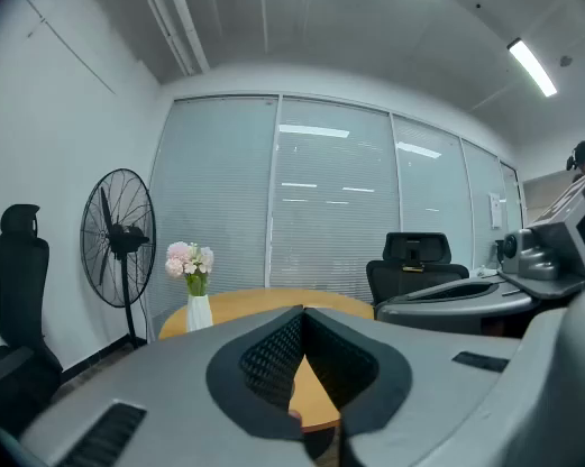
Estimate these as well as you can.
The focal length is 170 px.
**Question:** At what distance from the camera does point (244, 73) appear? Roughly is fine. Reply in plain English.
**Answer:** The camera is separated from point (244, 73) by 1.3 m.

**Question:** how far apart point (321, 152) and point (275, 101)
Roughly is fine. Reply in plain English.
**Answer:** The distance of point (321, 152) from point (275, 101) is about 0.7 m.

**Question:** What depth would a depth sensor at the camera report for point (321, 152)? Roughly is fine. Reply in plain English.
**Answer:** The z-distance from the camera to point (321, 152) is 1.3 m.

